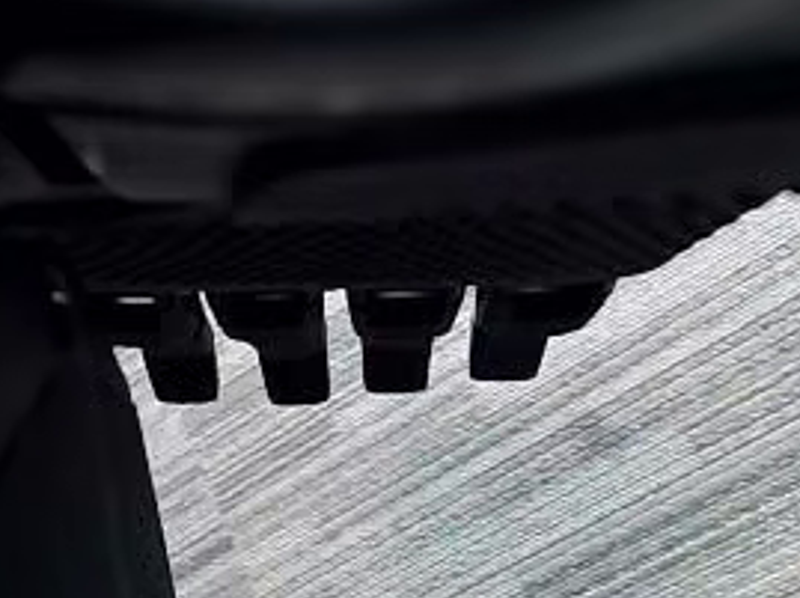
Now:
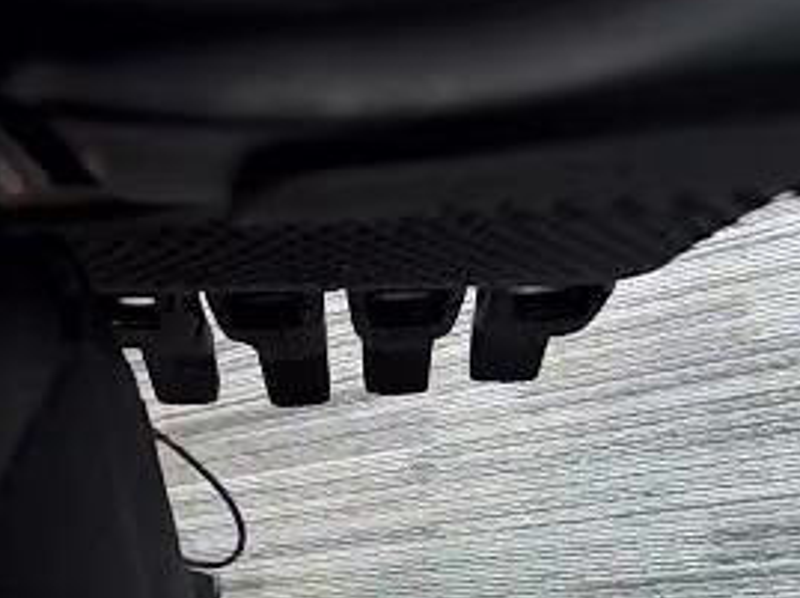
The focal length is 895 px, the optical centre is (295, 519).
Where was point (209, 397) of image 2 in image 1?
on the gripper
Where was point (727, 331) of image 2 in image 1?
[468, 409]
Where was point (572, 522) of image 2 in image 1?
out of view
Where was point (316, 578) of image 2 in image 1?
out of view
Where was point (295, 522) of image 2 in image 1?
out of view
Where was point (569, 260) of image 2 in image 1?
on the gripper
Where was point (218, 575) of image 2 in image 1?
out of view
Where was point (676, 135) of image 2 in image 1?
on the gripper
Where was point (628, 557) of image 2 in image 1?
out of view
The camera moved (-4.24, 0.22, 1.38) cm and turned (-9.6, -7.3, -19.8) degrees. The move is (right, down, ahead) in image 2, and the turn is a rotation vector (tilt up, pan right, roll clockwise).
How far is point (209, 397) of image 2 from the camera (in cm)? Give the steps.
Same point in image 1: it moves with the camera, so can't triangulate
Estimated depth ~ 12.8 cm
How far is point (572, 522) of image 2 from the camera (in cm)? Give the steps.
Same point in image 1: out of view, so can't triangulate
Estimated depth ~ 59.8 cm
